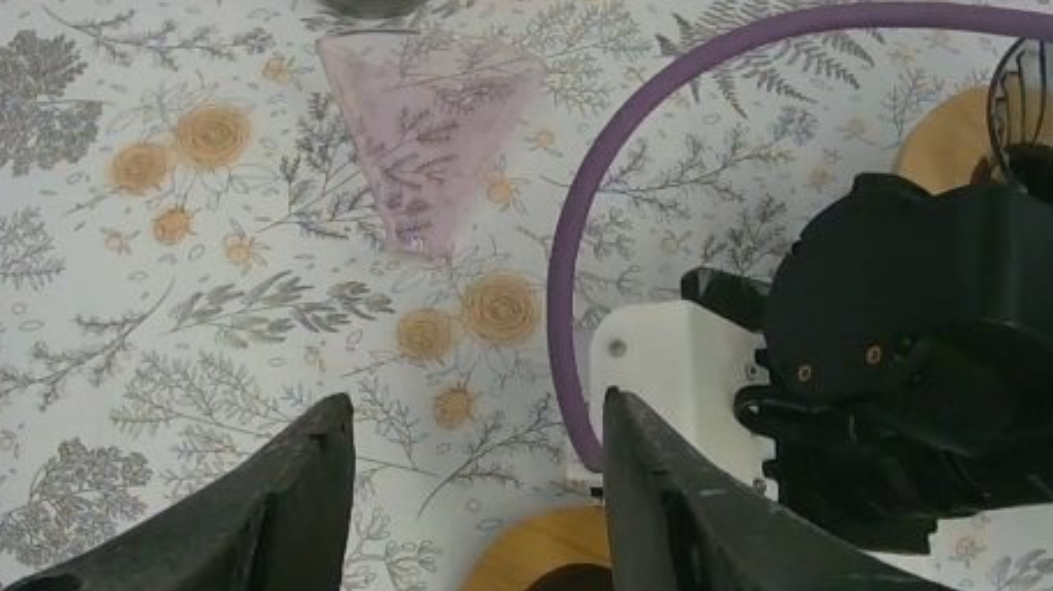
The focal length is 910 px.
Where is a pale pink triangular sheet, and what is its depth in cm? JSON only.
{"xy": [435, 100], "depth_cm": 49.7}
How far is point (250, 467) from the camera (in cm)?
10.9
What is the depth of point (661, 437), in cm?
12.3
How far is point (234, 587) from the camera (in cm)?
7.9
